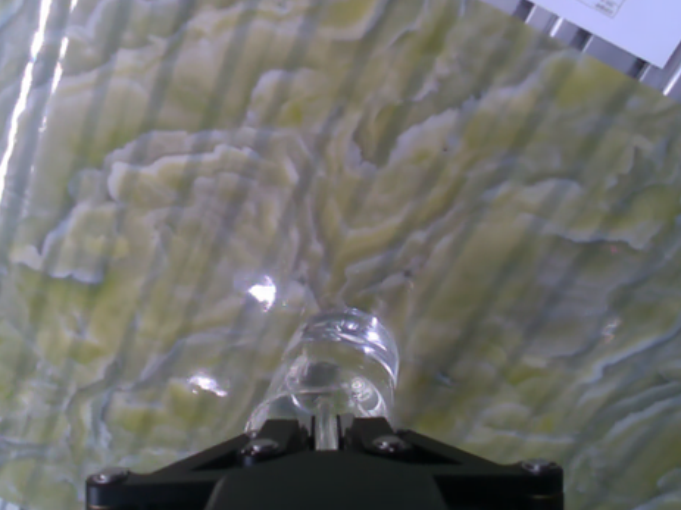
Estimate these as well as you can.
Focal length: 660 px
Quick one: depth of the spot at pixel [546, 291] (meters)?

0.474 meters

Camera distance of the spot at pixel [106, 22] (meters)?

0.449 meters

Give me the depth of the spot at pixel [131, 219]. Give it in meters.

0.507 meters

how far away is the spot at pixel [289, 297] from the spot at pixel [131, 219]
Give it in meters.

0.134 meters

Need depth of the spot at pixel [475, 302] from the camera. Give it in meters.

0.486 meters

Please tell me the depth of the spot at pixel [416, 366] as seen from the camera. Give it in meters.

0.516 meters

